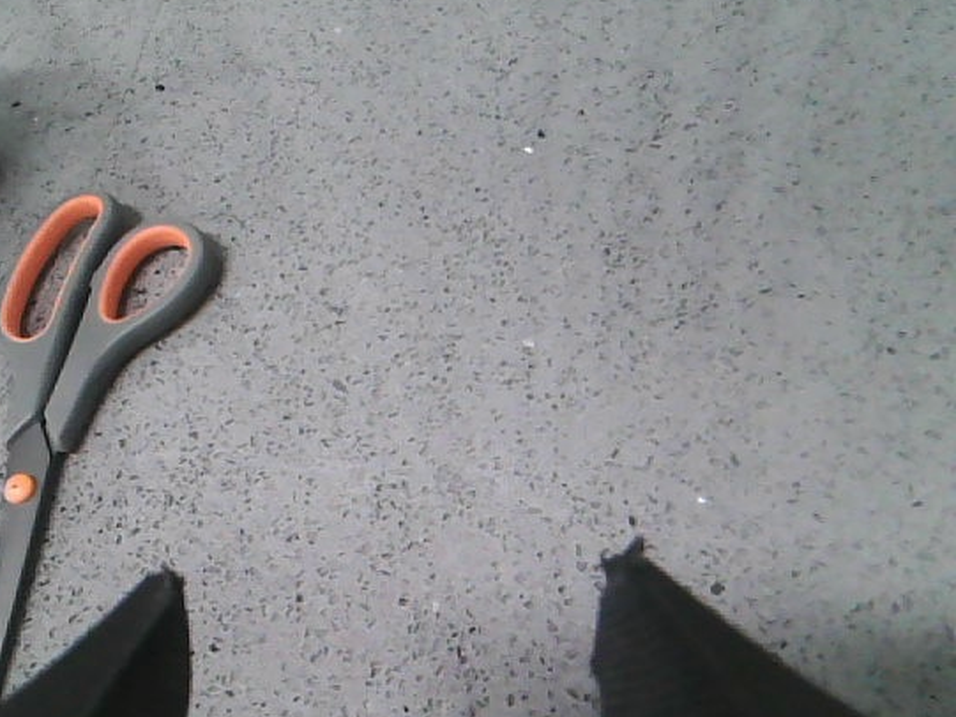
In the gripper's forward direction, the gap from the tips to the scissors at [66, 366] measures 18 centimetres.
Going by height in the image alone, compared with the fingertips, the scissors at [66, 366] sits higher.
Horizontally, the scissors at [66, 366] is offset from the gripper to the left.
